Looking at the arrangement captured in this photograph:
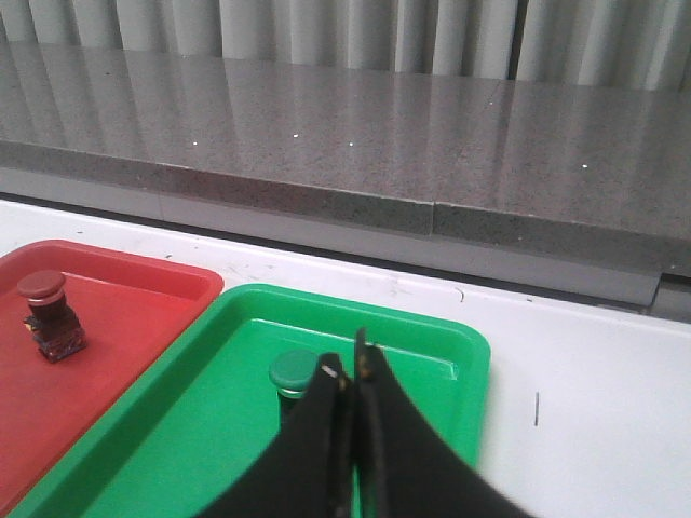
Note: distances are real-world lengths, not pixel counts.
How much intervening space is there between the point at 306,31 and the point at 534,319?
32.94 inches

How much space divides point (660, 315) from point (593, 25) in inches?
25.53

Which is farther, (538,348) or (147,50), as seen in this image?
(147,50)

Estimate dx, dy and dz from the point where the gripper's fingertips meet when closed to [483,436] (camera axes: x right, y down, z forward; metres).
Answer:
(0.104, 0.112, 0.289)

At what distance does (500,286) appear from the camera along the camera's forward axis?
59.8cm

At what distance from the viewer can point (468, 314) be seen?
0.545 m

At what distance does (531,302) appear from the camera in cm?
56.3

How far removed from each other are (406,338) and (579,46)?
0.793m

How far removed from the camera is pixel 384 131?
0.779m

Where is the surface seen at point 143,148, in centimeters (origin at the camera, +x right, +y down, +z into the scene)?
(-26.3, -13.0, 70.7)

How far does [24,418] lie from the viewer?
419 millimetres

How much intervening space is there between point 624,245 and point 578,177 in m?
0.135

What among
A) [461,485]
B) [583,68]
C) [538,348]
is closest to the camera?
[461,485]

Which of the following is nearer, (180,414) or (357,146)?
(180,414)

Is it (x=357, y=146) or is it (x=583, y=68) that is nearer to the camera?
(x=357, y=146)

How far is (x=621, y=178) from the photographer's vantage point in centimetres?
62.0

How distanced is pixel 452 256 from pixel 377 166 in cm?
14.8

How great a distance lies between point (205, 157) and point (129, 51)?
2.523 ft

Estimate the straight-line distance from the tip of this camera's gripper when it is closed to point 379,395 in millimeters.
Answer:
26

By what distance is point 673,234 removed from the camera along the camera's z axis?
50.0 cm

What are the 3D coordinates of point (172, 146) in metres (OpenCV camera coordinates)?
(-0.228, -0.135, 0.717)

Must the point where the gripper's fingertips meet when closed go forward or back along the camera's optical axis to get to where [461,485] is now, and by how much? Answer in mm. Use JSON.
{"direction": "back", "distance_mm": 49}

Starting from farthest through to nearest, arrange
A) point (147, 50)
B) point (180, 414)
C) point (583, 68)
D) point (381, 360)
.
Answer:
point (147, 50)
point (583, 68)
point (180, 414)
point (381, 360)

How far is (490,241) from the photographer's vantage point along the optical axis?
56.0 cm

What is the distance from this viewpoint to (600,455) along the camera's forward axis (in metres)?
0.391

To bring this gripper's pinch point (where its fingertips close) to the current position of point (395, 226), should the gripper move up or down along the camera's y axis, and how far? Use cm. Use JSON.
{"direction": "up", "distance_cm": 5.5}

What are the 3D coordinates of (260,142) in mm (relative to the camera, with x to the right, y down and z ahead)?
(-111, -142, 729)
